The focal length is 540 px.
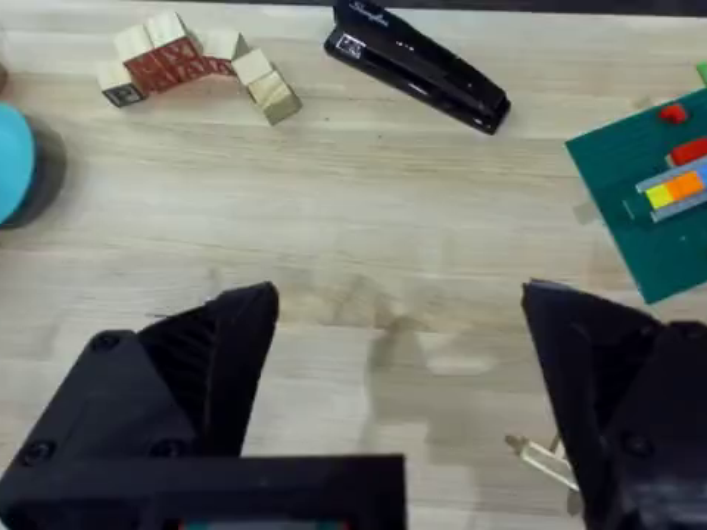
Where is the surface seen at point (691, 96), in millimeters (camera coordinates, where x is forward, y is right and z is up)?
(462, 305, 153)

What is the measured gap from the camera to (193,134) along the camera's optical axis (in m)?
0.519

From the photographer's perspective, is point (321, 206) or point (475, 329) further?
point (321, 206)

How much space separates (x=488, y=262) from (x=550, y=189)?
8.8 cm

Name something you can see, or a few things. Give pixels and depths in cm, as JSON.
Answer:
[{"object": "tabletop", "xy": [360, 221], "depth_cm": 48.0}, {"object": "stapler", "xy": [420, 66], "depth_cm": 46.1}]

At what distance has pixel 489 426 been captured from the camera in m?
0.429

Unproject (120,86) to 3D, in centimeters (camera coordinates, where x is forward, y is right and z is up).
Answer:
(50.5, -21.1, 16.3)

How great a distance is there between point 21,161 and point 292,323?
0.282m

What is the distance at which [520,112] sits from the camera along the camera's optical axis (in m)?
0.485

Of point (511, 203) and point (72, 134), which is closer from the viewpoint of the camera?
point (511, 203)

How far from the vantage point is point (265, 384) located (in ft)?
1.503

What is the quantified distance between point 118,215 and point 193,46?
16.7 centimetres

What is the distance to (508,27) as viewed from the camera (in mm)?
505

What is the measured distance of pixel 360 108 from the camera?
0.504 metres

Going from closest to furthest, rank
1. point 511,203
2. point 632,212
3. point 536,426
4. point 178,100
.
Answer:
1. point 632,212
2. point 536,426
3. point 511,203
4. point 178,100

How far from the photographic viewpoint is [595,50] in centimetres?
48.9

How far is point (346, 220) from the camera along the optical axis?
1.580 feet

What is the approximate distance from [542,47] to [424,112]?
13.0cm
